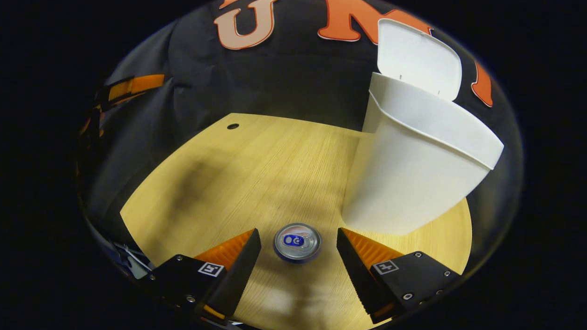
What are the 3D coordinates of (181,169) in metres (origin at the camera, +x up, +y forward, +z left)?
(-0.012, 0.394, 0.368)

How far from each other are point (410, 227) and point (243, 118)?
72.7 cm

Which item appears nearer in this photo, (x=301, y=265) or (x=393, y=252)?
(x=393, y=252)

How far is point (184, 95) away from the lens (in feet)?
1.544

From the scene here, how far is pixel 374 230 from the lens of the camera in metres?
0.235

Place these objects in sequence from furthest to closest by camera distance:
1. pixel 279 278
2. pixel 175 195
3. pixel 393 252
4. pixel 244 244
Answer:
pixel 175 195 → pixel 279 278 → pixel 244 244 → pixel 393 252

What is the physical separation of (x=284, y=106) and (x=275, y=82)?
0.380ft

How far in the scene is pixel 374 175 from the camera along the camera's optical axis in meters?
0.166

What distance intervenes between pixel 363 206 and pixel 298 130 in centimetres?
39.4

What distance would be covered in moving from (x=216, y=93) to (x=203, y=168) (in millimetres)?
404

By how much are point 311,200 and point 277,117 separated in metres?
0.449

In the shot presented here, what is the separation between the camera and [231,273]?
6.6 cm

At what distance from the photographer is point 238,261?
8.1cm

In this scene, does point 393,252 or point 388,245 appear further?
point 388,245

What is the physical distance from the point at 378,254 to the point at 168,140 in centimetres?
92.1

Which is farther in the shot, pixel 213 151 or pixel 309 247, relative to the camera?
pixel 213 151

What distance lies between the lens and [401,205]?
163 millimetres

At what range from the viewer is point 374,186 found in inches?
6.76

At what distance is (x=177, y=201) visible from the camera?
301mm

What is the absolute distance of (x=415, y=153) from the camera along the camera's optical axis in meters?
0.108

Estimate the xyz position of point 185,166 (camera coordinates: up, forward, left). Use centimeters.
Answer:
(-0.4, 40.1, 35.5)

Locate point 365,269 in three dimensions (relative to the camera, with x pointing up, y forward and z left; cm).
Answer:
(-7.7, 6.5, -4.7)

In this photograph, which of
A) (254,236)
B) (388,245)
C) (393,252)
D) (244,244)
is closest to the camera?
(393,252)
